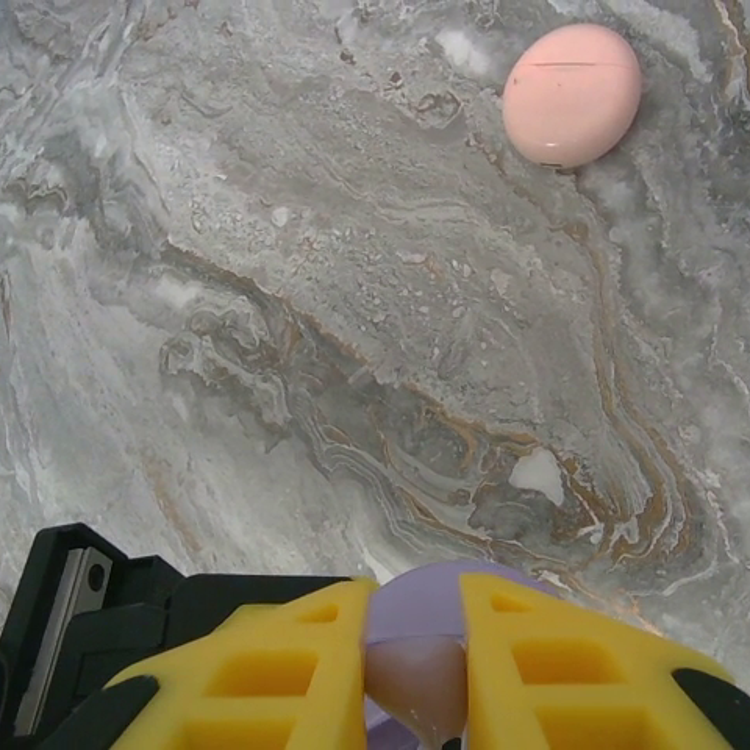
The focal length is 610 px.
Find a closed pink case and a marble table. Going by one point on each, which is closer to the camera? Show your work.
Closed pink case: at (572, 94), depth ≈ 21.0 cm
Marble table: at (264, 313), depth ≈ 30.3 cm
Comparison: 21.0 < 30.3
Closer: closed pink case
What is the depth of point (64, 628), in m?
0.13
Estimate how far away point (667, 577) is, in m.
0.20
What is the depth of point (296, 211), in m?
0.30
